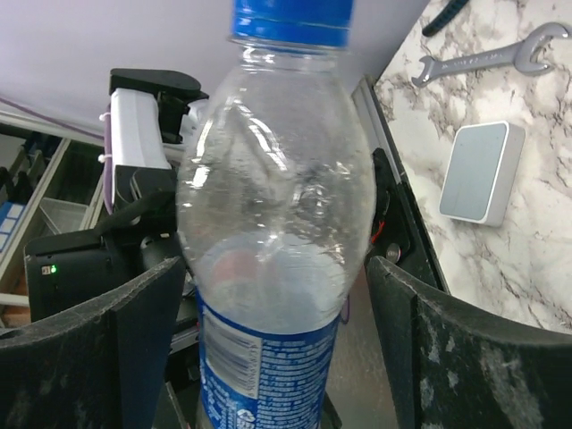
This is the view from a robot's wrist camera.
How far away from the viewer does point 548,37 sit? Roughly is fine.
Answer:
Close to 33 centimetres.
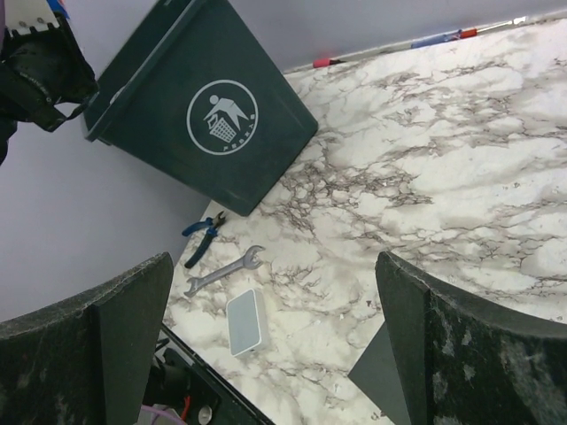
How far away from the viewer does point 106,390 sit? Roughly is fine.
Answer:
Close to 10 centimetres.
